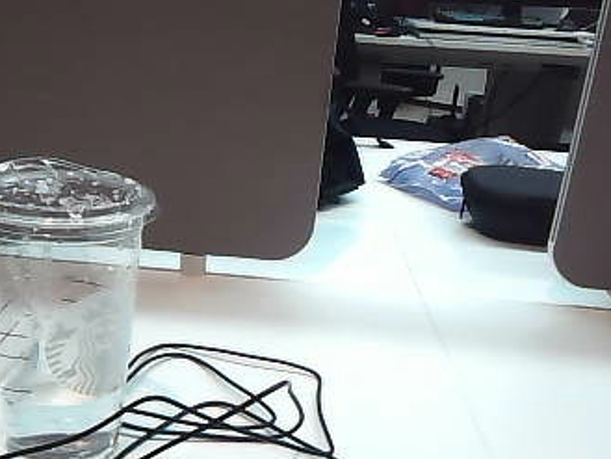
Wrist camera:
* **the spot at (106, 166) depth from viewpoint (cm):** 69.0
* **the spot at (168, 261) or the spot at (439, 97) farther away:** spot at (439, 97)
* **the spot at (608, 168) depth (from camera) (cm):** 70.9
